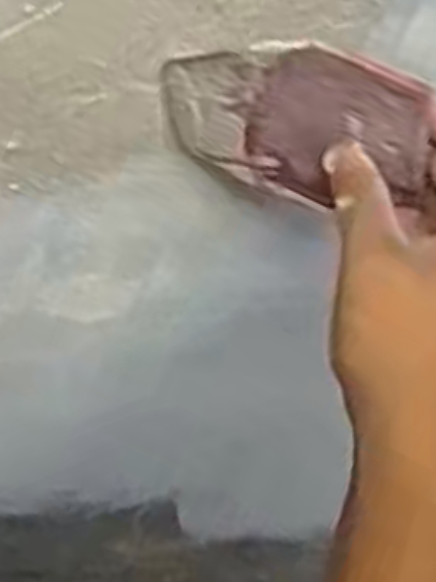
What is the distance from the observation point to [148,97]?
1.429ft

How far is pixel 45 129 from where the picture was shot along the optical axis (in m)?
0.448

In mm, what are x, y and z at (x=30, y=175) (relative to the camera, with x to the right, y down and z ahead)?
(-82, -51, 472)

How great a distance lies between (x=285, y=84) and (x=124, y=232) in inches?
6.05

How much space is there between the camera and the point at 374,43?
0.429m

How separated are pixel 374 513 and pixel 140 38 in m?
0.194

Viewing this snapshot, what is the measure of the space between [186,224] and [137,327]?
0.113 metres

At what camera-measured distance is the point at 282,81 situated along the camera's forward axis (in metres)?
0.406

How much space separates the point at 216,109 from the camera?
0.431 m

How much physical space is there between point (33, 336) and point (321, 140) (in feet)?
0.808

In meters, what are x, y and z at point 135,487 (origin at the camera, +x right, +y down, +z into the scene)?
(-0.066, 0.158, 0.872)

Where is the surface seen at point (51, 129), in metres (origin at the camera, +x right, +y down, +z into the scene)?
(-0.069, -0.067, 0.448)

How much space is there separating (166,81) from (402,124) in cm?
9.1

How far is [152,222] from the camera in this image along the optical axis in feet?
1.724

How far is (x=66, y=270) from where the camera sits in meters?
0.552

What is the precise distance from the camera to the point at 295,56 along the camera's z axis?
0.392 meters

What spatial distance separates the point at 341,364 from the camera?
400 millimetres
